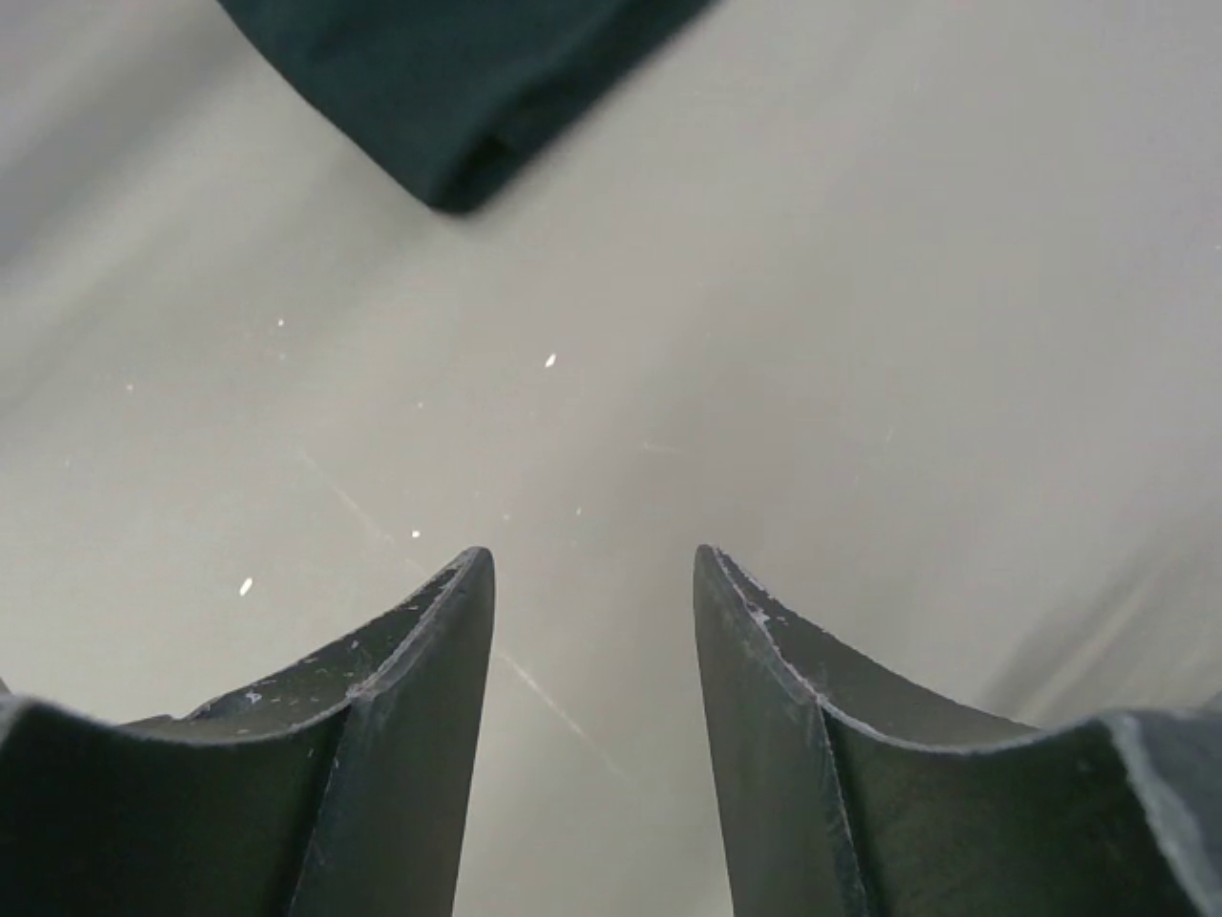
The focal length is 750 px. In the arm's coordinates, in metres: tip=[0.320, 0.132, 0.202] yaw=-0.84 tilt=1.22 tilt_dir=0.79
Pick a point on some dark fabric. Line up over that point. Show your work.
Dark fabric: pixel (451, 90)
Where the gripper would land: (658, 654)
Error right in the image ~ -0.103 m
Error up in the image ~ 0.290 m
Image right, in the arm's axes = (cos(yaw), sin(yaw)) = (cos(-0.84), sin(-0.84)) = (0.667, -0.745)
Image up, in the arm's axes = (-sin(yaw), cos(yaw)) = (0.745, 0.667)
Move = error right * image right + error up * image up = -0.103 * (0.667, -0.745) + 0.290 * (0.745, 0.667) = (0.147, 0.270) m
Target = tip + move = (0.320, 0.132) + (0.147, 0.270) = (0.467, 0.402) m
Distance to move = sqrt(0.147**2 + 0.270**2) = 0.307 m
Lined up to begin with (within 0.02 m)? 0.307 >= 0.02, so no
